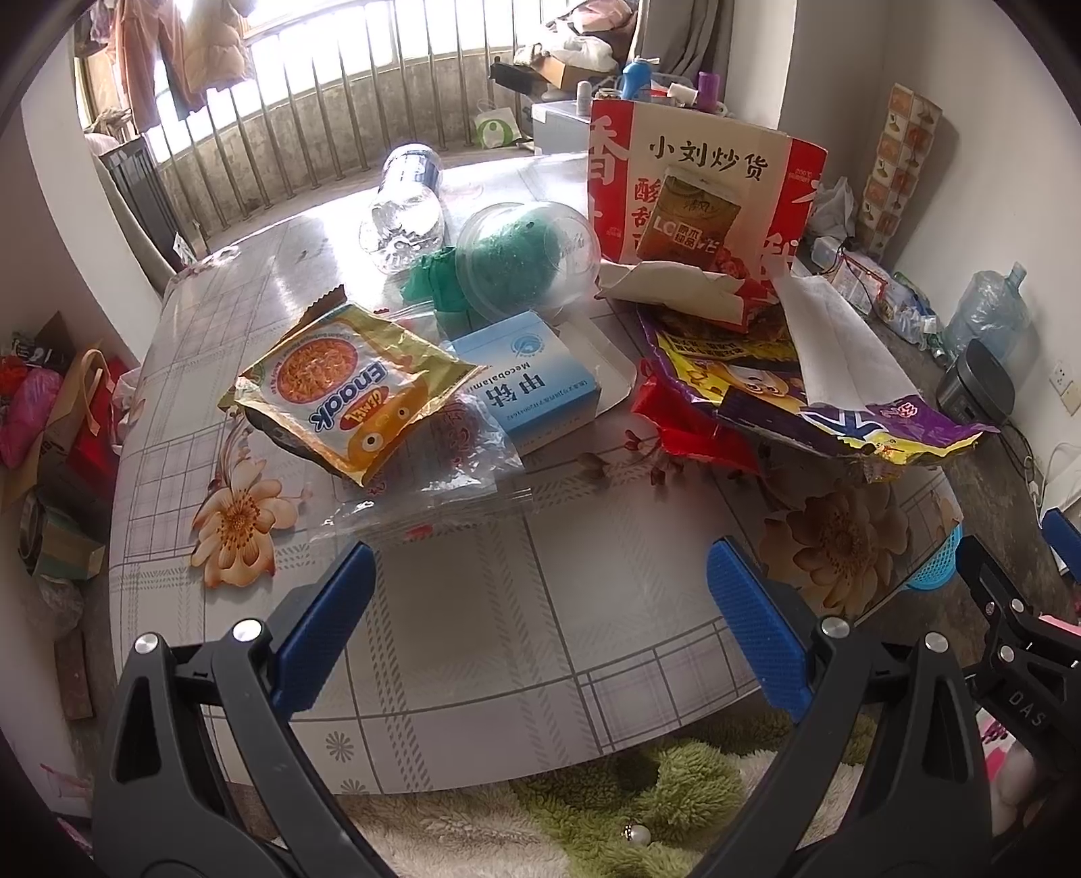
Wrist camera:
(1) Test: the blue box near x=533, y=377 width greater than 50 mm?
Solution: Yep
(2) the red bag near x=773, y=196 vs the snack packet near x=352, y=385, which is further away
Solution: red bag
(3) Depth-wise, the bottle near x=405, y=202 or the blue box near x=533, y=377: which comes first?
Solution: blue box
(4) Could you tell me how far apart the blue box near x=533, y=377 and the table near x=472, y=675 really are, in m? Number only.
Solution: 0.144
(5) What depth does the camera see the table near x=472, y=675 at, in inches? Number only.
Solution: 6.0
